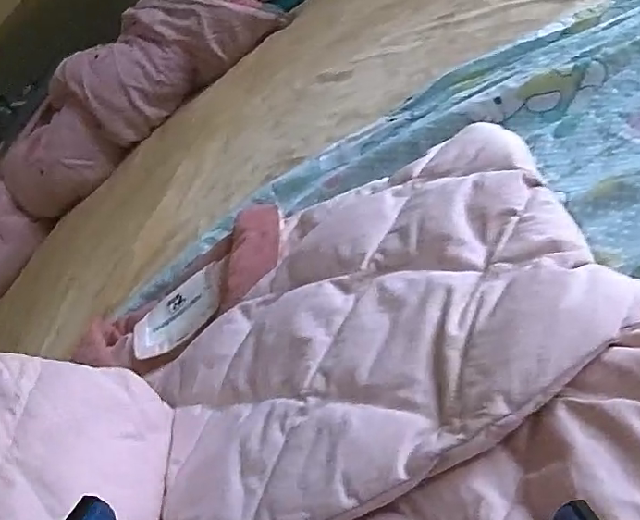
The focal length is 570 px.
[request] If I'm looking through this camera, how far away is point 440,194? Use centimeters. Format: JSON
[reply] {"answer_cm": 29.7}
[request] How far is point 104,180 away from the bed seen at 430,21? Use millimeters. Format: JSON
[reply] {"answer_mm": 951}
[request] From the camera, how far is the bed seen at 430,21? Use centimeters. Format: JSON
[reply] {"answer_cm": 68.6}
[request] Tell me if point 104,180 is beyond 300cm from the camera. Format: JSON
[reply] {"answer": false}
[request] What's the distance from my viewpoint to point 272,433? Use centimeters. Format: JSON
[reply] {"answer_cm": 25.5}
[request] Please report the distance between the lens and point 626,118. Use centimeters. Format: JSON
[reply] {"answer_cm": 32.8}
